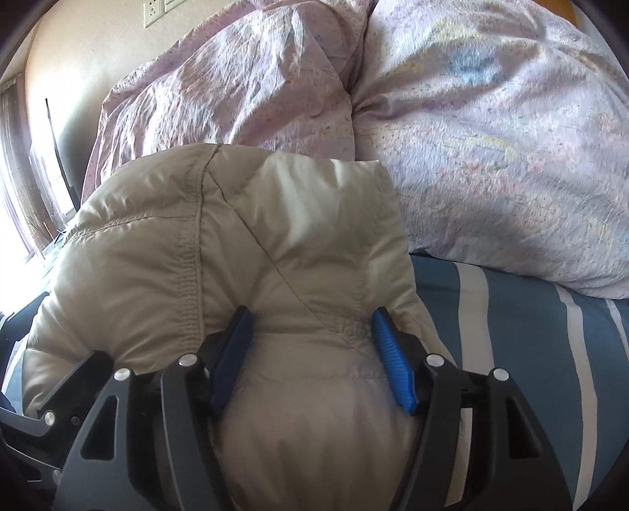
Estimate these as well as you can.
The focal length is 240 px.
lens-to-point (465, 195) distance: 0.174 meters.
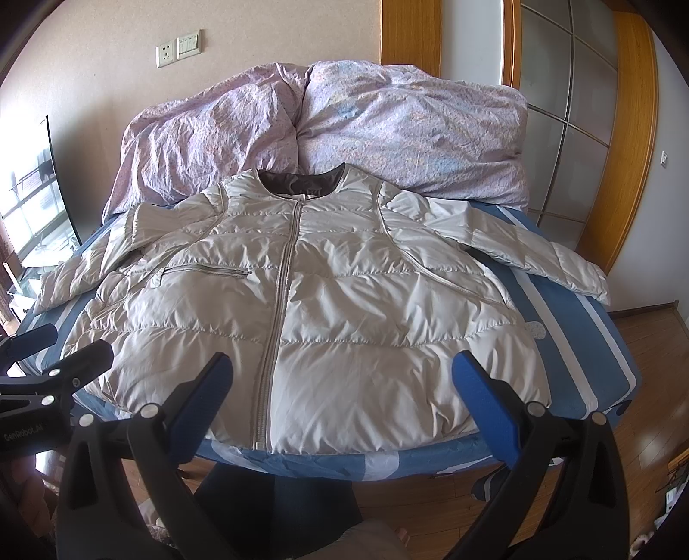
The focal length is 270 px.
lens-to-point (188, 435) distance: 0.063 meters.
